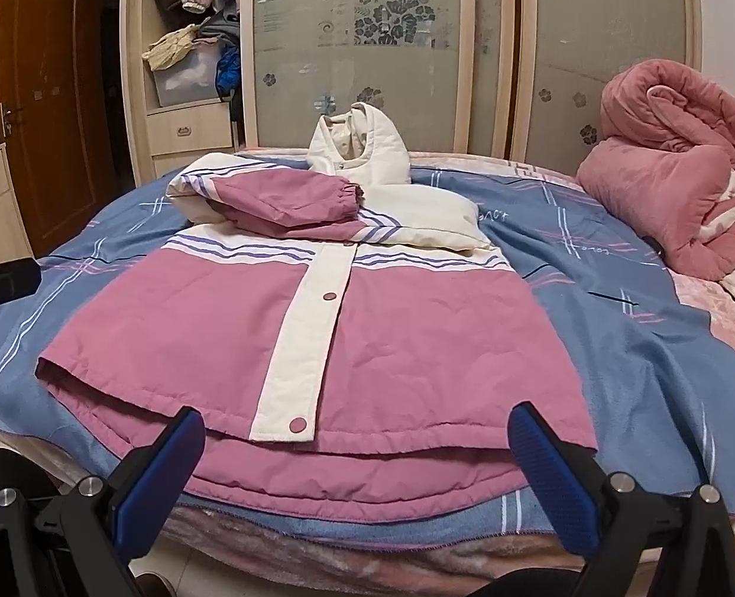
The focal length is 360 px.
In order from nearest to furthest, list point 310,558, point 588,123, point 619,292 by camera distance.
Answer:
1. point 310,558
2. point 619,292
3. point 588,123

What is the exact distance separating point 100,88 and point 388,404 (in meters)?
2.796

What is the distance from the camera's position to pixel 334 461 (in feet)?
0.896

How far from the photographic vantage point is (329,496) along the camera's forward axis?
0.853ft

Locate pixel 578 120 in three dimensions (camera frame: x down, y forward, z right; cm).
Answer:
(-67.5, 108.9, 79.9)

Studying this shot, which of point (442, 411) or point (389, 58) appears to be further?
point (389, 58)

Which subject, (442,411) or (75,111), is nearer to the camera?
(442,411)

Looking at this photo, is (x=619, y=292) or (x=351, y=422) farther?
(x=619, y=292)

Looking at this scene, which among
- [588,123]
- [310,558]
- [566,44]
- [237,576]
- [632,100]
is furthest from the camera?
[588,123]

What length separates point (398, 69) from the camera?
108.7 cm

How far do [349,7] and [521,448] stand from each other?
1367mm

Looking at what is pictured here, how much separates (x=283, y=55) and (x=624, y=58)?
129.5 centimetres

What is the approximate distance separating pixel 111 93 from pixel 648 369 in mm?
3226

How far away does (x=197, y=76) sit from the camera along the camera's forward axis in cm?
118.4

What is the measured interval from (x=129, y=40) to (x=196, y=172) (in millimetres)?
1254

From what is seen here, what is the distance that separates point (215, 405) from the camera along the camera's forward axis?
0.292 metres

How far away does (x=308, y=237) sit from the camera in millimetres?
557

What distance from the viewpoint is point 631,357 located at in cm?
34.7

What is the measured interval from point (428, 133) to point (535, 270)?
0.910m

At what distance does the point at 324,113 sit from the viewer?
1.202 metres

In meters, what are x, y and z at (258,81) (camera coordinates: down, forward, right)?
(-0.806, 1.136, -0.400)

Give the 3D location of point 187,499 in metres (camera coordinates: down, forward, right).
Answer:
(0.181, 0.262, -0.162)

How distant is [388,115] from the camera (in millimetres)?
1189
